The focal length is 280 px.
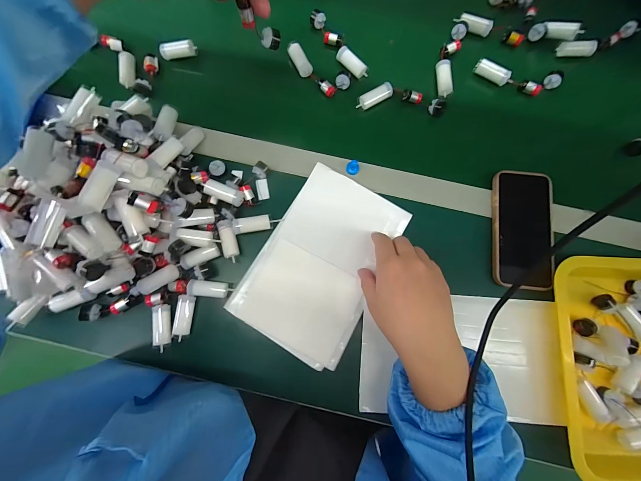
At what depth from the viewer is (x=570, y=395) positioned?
320 mm

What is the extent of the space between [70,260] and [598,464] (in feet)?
2.92

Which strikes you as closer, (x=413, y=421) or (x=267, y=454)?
(x=267, y=454)

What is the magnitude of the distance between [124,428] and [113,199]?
21.4cm

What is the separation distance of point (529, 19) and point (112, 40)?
2.169ft

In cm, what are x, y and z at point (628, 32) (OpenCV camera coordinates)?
(50.1, -33.9, 44.8)

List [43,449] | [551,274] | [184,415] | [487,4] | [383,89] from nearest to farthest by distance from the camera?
[43,449]
[184,415]
[551,274]
[383,89]
[487,4]

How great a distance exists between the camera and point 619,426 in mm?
331

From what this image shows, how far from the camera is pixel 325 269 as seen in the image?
1.254 feet

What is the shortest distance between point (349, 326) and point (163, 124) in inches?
14.00

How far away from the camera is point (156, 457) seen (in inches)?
6.85

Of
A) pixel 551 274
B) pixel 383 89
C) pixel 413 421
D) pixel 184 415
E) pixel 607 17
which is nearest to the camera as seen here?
pixel 184 415

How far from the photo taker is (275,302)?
0.37 m

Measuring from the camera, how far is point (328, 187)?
1.283ft

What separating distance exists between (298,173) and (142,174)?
187mm

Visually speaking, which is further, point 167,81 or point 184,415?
point 167,81

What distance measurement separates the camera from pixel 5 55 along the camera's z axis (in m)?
0.19

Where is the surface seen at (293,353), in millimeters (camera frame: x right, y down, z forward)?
(-34, 146, 354)

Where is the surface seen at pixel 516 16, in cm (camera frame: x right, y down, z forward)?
(32.3, -36.9, 45.4)

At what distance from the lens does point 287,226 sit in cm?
38.2

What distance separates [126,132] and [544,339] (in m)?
0.55

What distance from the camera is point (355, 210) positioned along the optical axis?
0.39 metres

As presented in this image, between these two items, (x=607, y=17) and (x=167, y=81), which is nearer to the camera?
(x=167, y=81)
